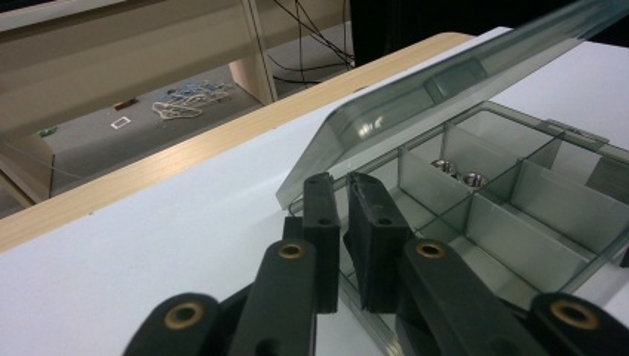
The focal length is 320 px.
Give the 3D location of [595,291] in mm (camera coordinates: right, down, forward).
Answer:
(157, 63, 179)

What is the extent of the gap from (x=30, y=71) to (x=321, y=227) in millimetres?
1562

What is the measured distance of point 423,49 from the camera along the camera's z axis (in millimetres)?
526

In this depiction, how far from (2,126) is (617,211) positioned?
1703mm

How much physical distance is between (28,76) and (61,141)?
85.3 cm

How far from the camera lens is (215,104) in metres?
1.985

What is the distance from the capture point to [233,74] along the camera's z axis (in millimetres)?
2153

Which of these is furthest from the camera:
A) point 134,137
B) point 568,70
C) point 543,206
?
point 134,137

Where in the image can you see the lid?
[445, 82]

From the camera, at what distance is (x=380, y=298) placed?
8.3 cm

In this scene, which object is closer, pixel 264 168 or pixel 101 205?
pixel 264 168

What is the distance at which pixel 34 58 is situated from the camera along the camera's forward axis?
45.67 inches

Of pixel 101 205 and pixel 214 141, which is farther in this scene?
pixel 214 141

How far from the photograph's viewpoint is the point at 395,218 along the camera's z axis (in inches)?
3.16

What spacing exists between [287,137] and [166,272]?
177 mm

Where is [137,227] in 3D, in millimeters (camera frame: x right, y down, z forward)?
(-150, 42, 272)

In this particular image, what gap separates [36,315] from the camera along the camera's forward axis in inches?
8.63

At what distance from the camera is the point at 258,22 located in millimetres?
1524
